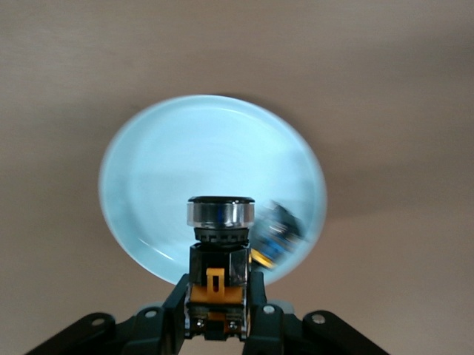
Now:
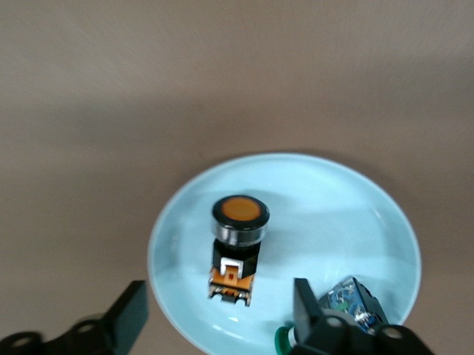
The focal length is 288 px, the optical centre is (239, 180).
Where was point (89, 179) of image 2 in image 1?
[40, 136]
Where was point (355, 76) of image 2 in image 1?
[251, 24]
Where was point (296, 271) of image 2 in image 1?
hidden
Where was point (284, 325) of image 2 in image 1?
hidden
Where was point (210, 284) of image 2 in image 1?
moved
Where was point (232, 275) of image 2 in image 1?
moved
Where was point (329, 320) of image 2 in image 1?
on the gripper
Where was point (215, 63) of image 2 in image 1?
[133, 22]
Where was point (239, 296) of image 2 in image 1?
moved
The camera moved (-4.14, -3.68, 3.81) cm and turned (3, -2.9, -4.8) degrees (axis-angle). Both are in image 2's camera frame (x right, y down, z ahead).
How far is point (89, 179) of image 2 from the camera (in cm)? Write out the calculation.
Same point in image 1: (40, 136)
Lens distortion: small
Without the rotation = (40, 136) rotated by (-3, 2.9, 4.8) degrees = (66, 137)
Disparity in y = 137 - 179 = -42 px
Pixels from centre = 137 - 180 = -43 px
Depth = (focal length * move down - pixels from centre * move ahead) / disparity = (288 * (-3.68) - (-43) * 3.81) / (-42) = (-1059.84 - (-163.83)) / (-42) = -896.01 / (-42) = 21.3 cm
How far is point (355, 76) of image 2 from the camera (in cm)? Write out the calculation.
Same point in image 1: (251, 24)
Lens distortion: small
Without the rotation = (251, 24) rotated by (-3, 2.9, 4.8) degrees = (277, 44)
Disparity in x = 277 - 355 = -78 px
Pixels from centre = 277 - 239 = 38 px
Depth = (focal length * move right - pixels from centre * move ahead) / disparity = (288 * (-4.14) - 38 * 3.81) / (-78) = (-1192.32 - 144.78) / (-78) = -1337.1 / (-78) = 17.1 cm
